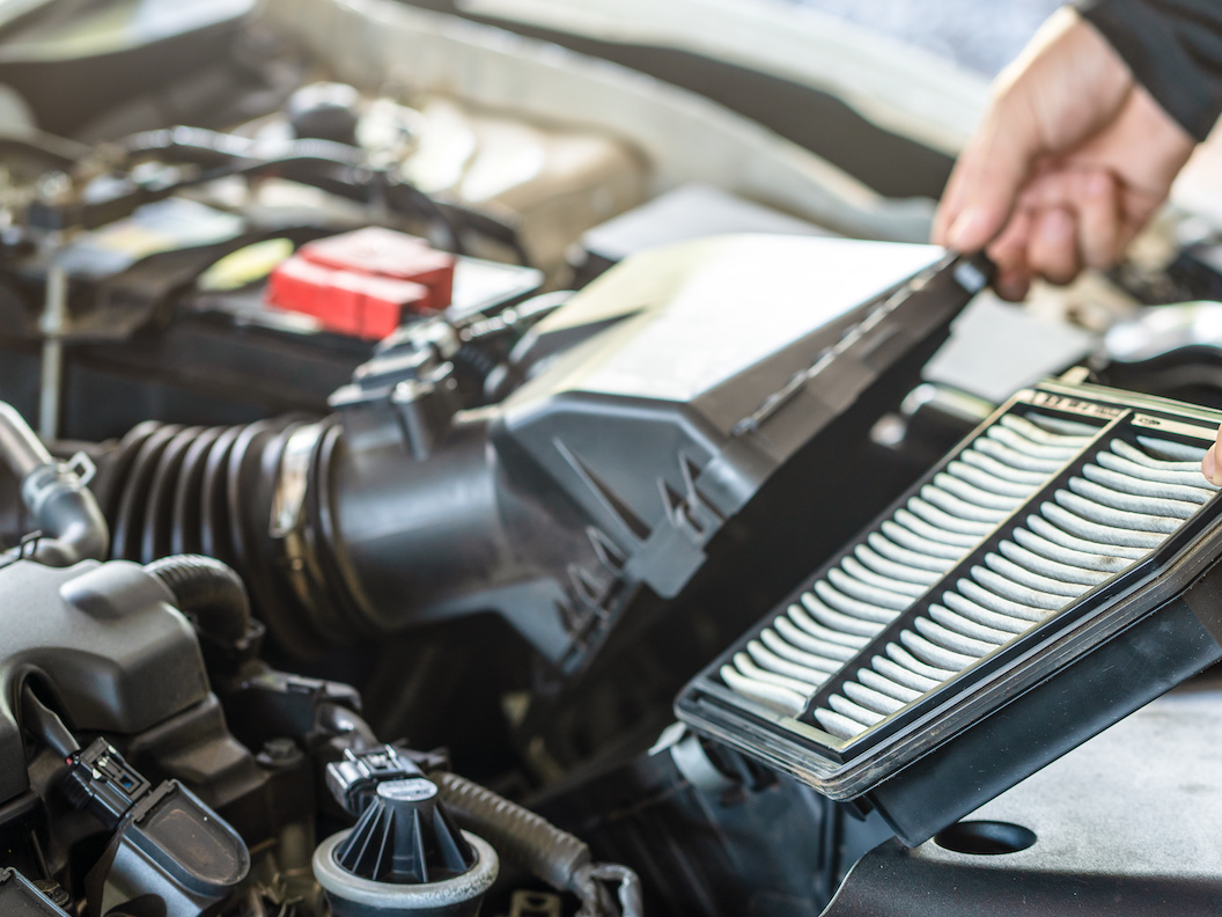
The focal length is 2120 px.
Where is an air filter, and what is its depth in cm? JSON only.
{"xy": [1005, 607], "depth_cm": 72.1}
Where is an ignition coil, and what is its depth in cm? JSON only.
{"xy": [144, 846], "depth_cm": 68.6}
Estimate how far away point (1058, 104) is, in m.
1.150
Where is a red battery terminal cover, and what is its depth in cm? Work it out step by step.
Pixel: (362, 280)
Edges: (265, 291), (451, 273)
Size in pixels = sqrt((451 - 265)^2 + (291 - 273)^2) = 187 px
Physical size: about 9.0 cm
Distance from the camera = focal length * physical size / size in pixels = 2120 * 9.0 / 187 = 102.0 cm
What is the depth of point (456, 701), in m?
0.998
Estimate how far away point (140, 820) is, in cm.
68.9
